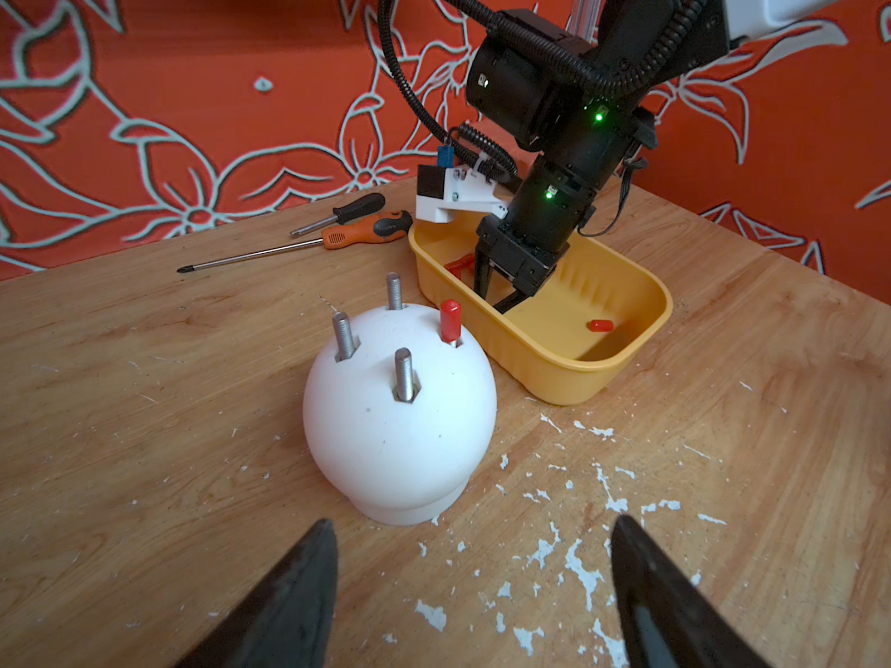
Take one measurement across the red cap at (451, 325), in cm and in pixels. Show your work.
Actual size ~ 2.3 cm
Opposite edges: (451, 299), (451, 342)
Apparent size = 342 - 299 = 43 px
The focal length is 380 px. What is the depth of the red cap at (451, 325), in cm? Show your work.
Distance = focal length * actual size / apparent size = 380 * 2.3 / 43 = 20.3 cm
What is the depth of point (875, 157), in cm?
49.9
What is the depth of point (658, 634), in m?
0.07
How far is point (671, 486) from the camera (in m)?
0.28
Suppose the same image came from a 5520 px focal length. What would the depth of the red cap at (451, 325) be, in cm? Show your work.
Distance = focal length * actual size / apparent size = 5520 * 2.3 / 43 = 295.3 cm
